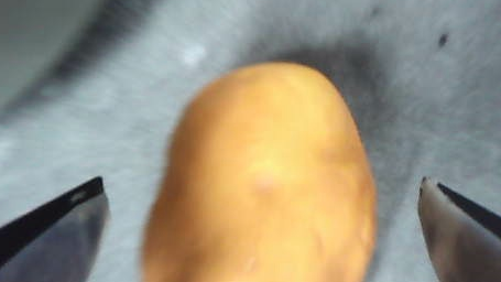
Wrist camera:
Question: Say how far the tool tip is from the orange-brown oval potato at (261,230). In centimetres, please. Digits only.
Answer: 1.7

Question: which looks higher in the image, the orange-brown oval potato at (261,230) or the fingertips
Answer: the fingertips

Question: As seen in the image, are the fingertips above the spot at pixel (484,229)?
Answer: yes

